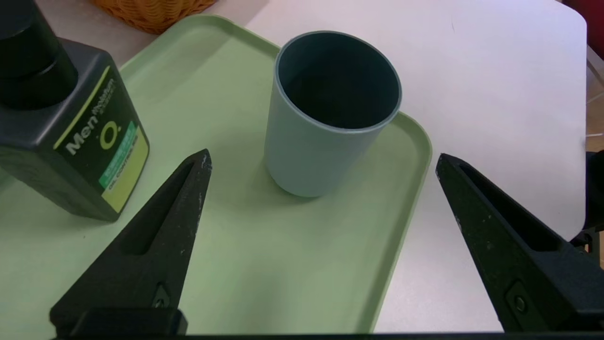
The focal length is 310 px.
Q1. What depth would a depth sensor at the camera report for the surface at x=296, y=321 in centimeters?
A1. 20.2 cm

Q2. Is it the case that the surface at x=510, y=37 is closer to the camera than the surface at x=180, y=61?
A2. No

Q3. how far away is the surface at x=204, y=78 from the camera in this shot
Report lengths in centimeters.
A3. 27.9 cm

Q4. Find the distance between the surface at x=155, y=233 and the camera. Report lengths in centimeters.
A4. 8.2 cm

